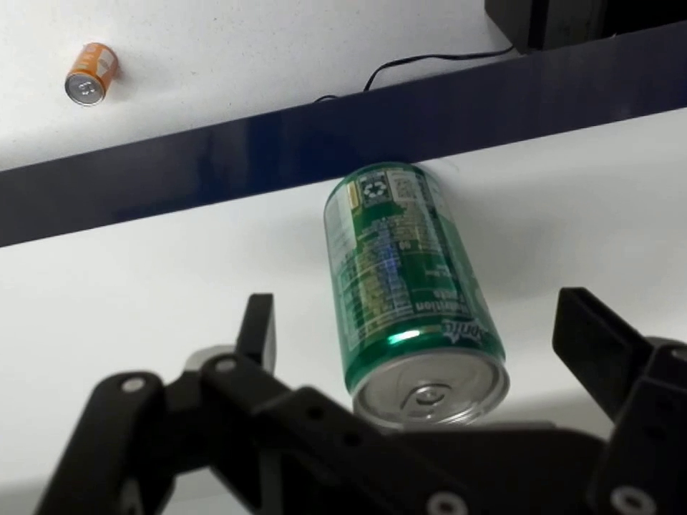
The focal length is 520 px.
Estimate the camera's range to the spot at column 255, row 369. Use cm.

That's 11 centimeters.

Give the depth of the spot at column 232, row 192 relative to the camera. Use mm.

242 millimeters from the camera.

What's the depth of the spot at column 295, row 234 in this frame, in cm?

Around 25 centimeters.

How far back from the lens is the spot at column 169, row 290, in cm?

27 centimeters from the camera.

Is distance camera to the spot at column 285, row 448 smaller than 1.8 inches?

No

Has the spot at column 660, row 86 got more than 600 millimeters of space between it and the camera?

No

